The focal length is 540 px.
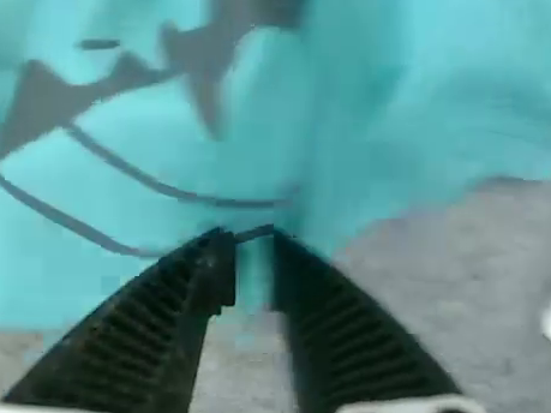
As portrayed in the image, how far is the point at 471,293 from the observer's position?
22.0 centimetres

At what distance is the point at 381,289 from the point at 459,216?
0.04 meters

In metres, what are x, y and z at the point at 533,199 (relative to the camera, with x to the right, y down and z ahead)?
(0.091, -0.002, 0.196)

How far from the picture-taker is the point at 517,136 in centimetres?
17.8

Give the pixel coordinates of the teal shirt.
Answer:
(393, 72)

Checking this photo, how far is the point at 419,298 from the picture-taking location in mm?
222

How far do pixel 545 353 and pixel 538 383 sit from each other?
1.8 cm

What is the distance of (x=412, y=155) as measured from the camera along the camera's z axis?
0.17 m

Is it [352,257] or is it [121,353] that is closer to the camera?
[121,353]

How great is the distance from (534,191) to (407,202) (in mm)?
46

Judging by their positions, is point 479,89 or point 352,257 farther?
point 352,257

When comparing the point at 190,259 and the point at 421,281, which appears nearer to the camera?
the point at 190,259

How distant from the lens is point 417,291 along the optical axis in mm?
220

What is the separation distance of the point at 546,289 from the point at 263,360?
0.392 feet

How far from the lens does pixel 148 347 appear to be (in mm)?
96

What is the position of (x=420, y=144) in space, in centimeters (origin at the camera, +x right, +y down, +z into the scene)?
(4.5, -1.9, 17.0)

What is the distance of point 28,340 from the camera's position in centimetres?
24.3

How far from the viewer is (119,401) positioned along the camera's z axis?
0.280 ft
